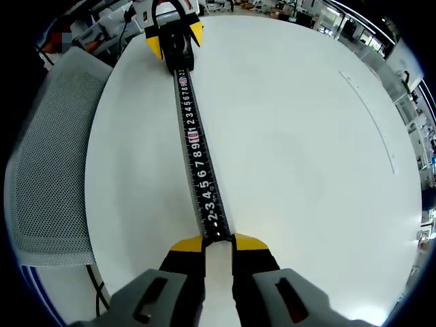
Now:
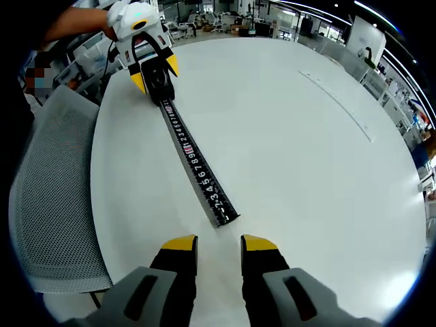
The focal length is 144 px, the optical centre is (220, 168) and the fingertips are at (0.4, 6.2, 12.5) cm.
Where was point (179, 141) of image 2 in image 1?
[184, 124]
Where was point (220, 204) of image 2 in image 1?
[211, 207]
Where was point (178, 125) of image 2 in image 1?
[189, 103]
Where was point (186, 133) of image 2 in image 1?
[195, 115]
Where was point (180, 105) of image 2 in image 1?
[198, 79]
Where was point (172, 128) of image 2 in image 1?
[179, 105]
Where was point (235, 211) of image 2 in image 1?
[225, 218]
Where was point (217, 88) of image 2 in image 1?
[245, 67]
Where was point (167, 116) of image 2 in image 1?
[178, 90]
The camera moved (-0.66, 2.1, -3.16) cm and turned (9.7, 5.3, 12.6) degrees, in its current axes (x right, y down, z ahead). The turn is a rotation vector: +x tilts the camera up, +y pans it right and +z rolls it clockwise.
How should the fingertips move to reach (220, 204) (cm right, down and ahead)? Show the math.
Same point in image 1: (211, 207)
Lens distortion: small
Without the rotation = (211, 207) rotated by (-9.7, -5.3, -12.6) degrees = (209, 238)
Disparity in y = 238 − 204 = 34 px
Pixels from centre = 238 − 168 = 70 px
Depth = (focal length × move down − pixels from centre × move ahead) ÷ disparity = (144 × 2.1 − 70 × (-3.16)) ÷ 34 = (302.4 − (-221.2)) ÷ 34 = 523.6 ÷ 34 = 15.4 cm
Right of the camera = (x − centre x) × depth ÷ focal length = (220 − 220) × 15.4 ÷ 144 = 0.0 cm
Down from the camera = (y − centre y) × depth ÷ focal length = (204 − 168) × 15.4 ÷ 144 = 3.8 cm
From the fingertips = (right, down, depth) − fingertips = (0.0, 3.8, 15.4) − (0.4, 6.2, 12.5) = (-0.4, -2.4, 2.9) cm
Between the fingers? no
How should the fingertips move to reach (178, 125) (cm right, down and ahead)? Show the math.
Same point in image 1: (189, 103)
Lens distortion: too large to triangulate
Depth ≈ 20.5 cm
Right of the camera ≈ -6.2 cm
Down from the camera ≈ -6.5 cm
From the fingertips = (right, down, depth) − fingertips = (-6.2, -6.5, 20.5) − (0.4, 6.2, 12.5) = (-6.6, -12.7, 8.0) cm
Between the fingers? no
